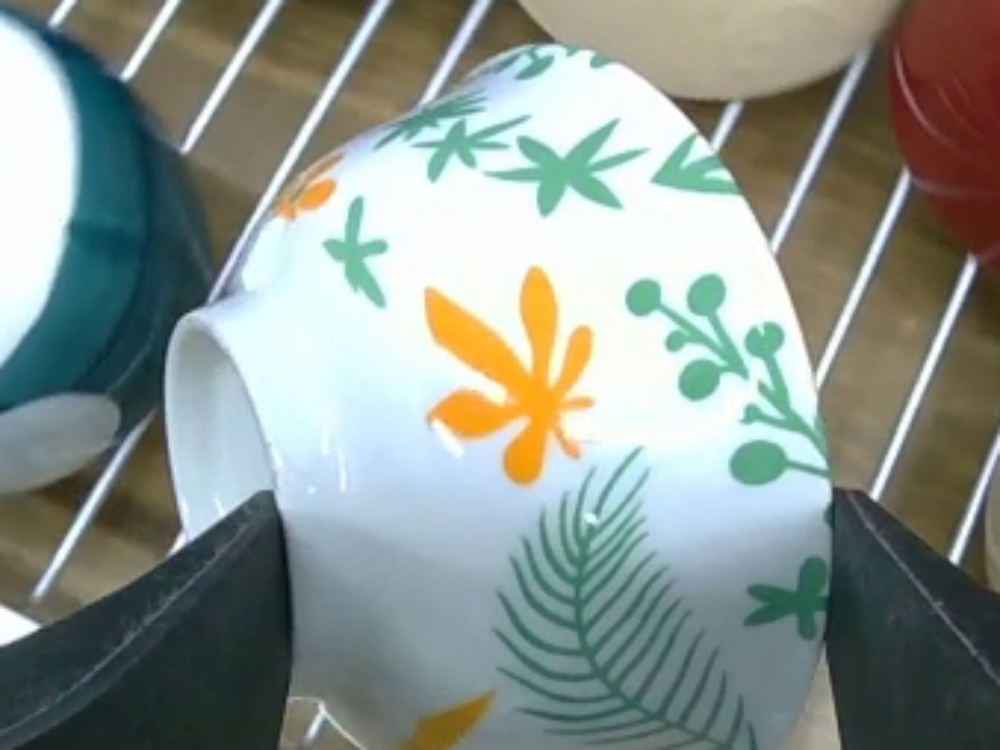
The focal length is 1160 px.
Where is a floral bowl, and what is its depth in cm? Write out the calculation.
Location: (514, 509)
Edges: (293, 611), (795, 316)
Size in the image = √((795 - 293)² + (611 - 316)²) = 582 px
Actual size ≈ 6.9 cm
Distance from the camera = focal length × actual size / size in the image = 1160 × 6.9 / 582 = 13.8 cm
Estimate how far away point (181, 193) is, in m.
0.264
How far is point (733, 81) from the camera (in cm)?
28.8
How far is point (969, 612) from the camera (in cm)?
10.0
